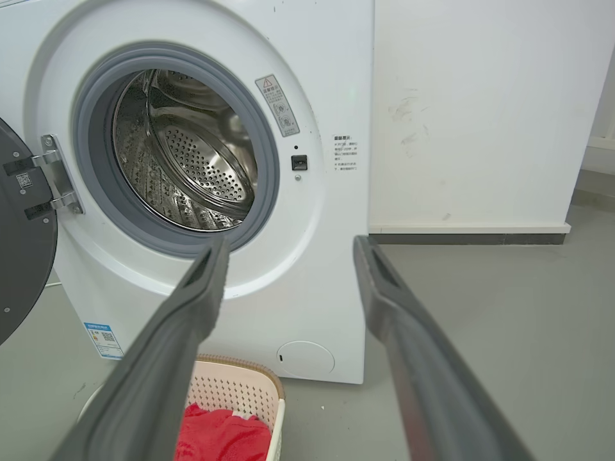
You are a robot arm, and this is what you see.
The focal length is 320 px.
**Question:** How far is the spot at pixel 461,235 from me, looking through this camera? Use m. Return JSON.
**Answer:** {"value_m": 1.10}

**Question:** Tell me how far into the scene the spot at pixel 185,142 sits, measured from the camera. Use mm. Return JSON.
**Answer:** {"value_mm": 854}

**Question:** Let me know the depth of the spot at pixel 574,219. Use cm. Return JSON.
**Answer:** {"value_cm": 122}

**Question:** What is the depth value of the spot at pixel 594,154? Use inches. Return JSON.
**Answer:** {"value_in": 49}

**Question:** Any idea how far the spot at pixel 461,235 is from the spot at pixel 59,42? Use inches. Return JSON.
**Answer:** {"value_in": 45}

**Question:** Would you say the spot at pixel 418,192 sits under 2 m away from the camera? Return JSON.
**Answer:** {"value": true}

